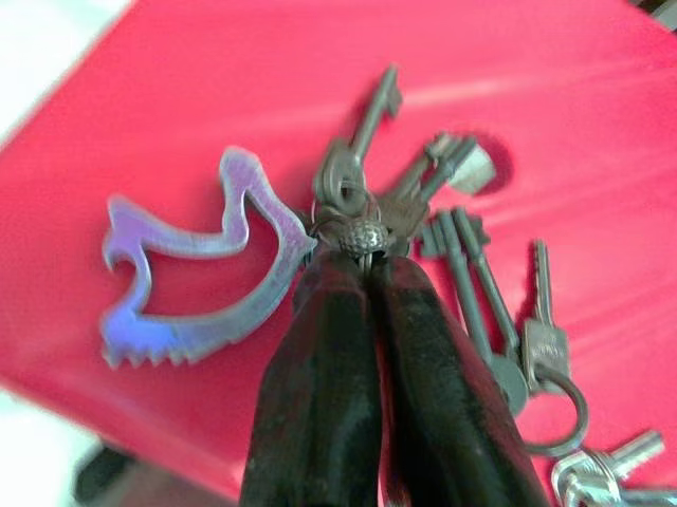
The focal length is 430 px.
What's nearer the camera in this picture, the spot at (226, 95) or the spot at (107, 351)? The spot at (107, 351).
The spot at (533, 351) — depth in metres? 0.126 m.
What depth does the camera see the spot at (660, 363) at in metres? 0.138 m.
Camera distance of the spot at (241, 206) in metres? 0.117 m.
